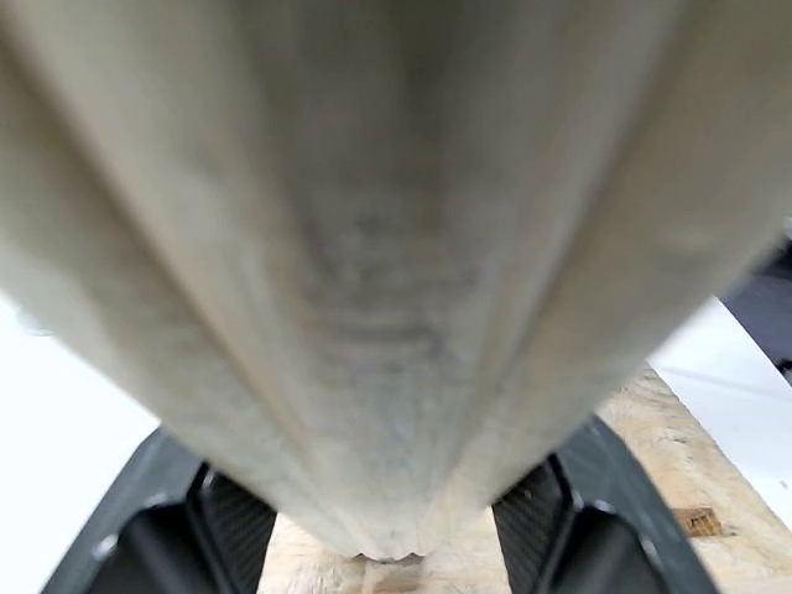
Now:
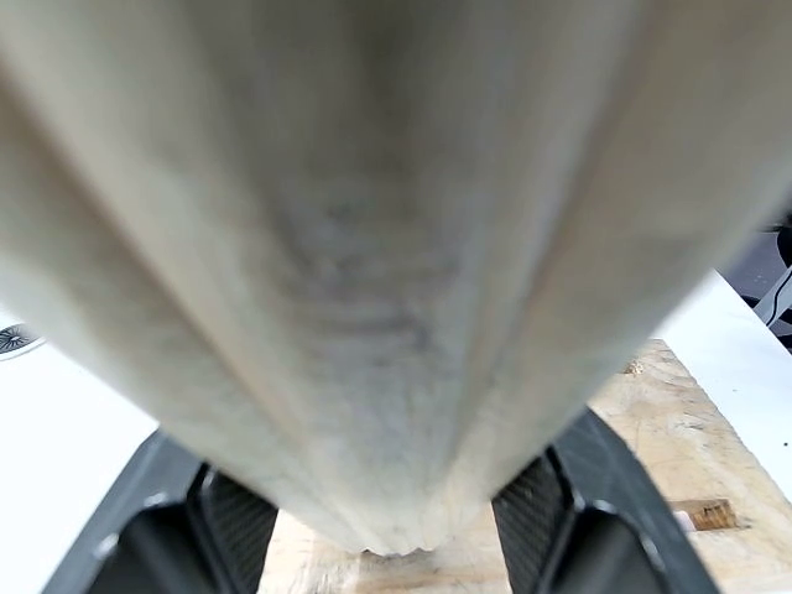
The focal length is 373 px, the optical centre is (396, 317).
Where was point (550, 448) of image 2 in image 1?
on the gripper
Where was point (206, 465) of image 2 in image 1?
on the gripper
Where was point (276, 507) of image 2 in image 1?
on the gripper
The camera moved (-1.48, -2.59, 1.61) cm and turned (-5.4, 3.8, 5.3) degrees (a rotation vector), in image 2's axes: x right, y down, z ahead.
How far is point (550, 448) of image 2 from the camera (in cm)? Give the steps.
In image 1: it moves with the camera, so can't triangulate
Depth by eye ~ 5.8 cm
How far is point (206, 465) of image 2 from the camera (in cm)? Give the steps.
In image 1: it moves with the camera, so can't triangulate
Depth by eye ~ 5.5 cm
